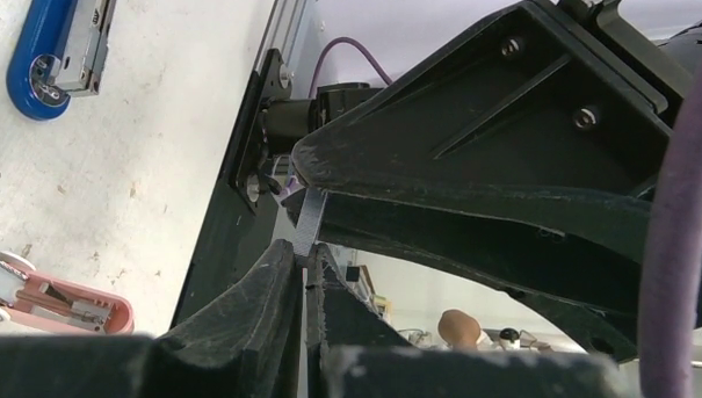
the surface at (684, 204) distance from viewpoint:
0.072 m.
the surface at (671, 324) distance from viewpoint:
0.074 m.
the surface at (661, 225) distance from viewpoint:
0.074 m.
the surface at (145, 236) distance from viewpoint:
0.363 m.
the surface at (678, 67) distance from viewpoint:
0.141 m.
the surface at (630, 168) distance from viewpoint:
0.134 m.
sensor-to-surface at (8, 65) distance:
0.248 m.
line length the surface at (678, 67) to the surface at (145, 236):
0.334 m.
